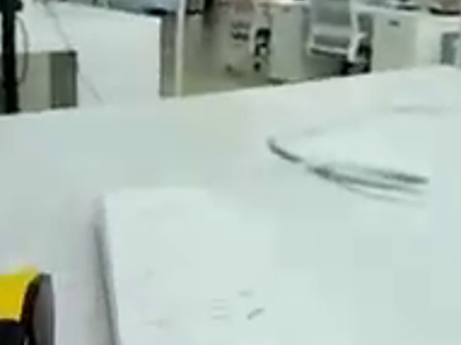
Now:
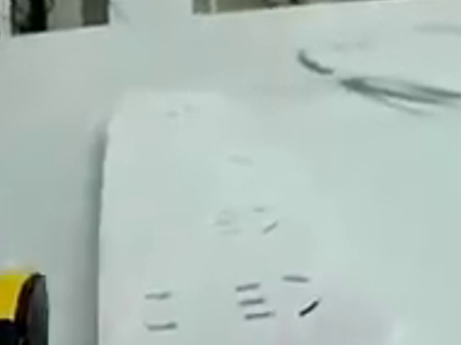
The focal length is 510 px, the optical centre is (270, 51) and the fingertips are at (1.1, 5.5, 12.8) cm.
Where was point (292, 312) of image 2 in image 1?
out of view
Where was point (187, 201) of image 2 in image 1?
[181, 288]
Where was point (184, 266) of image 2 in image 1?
[189, 344]
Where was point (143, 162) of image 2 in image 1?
[138, 253]
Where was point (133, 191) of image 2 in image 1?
[136, 281]
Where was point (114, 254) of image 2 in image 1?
[129, 332]
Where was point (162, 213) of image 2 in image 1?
[162, 298]
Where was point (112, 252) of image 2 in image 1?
[126, 330]
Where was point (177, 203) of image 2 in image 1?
[173, 290]
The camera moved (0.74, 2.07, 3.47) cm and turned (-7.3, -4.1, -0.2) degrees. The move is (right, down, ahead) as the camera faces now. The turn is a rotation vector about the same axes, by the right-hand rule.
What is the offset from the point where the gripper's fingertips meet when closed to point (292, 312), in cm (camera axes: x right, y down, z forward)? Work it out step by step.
Match in image 1: out of view, so can't triangulate
Estimated depth ≈ 11.8 cm
Right of the camera ≈ 0.6 cm
Down from the camera ≈ 6.7 cm
From the fingertips = (right, down, depth) - fingertips = (0.6, 6.7, 11.8) - (1.1, 5.5, 12.8) = (-0.5, 1.2, -1.0) cm
Between the fingers? maybe
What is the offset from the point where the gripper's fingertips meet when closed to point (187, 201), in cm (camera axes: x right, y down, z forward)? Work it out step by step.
Match in image 1: (181, 288)
Lens distortion: too large to triangulate
Estimated depth ≈ 17.1 cm
Right of the camera ≈ -2.9 cm
Down from the camera ≈ 5.3 cm
From the fingertips = (right, down, depth) - fingertips = (-2.9, 5.3, 17.1) - (1.1, 5.5, 12.8) = (-4.0, -0.2, 4.3) cm
Between the fingers? no
